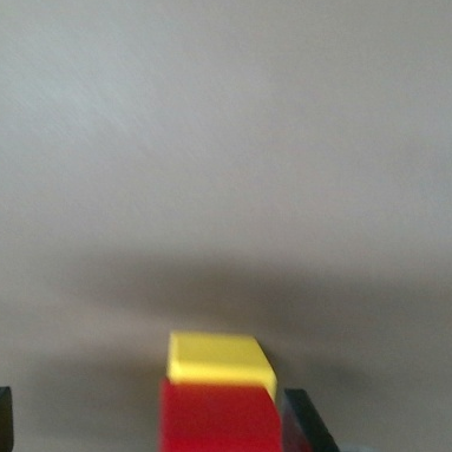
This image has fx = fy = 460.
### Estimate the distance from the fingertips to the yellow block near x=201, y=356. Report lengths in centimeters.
8.1

